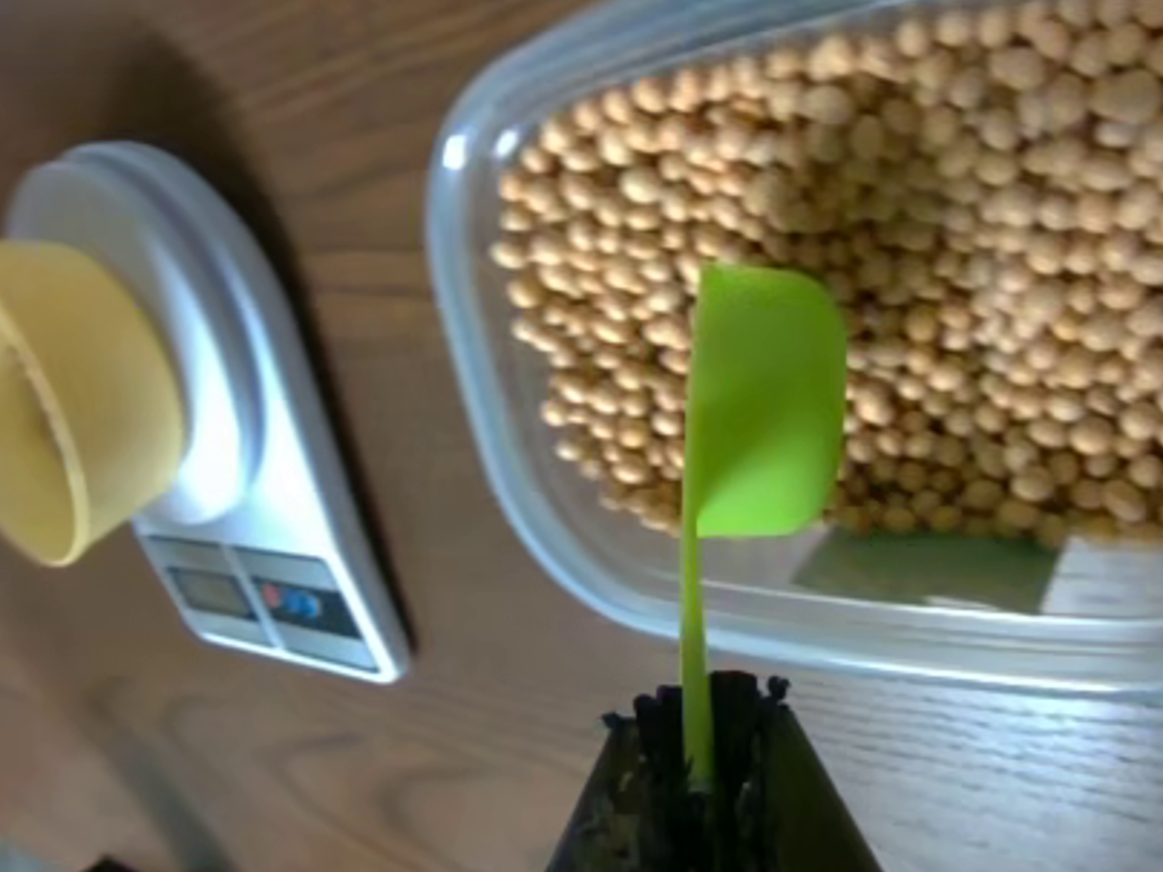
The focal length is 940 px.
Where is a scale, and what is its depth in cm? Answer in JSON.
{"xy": [254, 533], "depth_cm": 37.3}
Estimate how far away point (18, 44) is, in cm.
37.9
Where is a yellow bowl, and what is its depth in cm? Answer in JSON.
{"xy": [35, 369], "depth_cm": 28.3}
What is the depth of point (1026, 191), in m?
0.151
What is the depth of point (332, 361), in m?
0.340
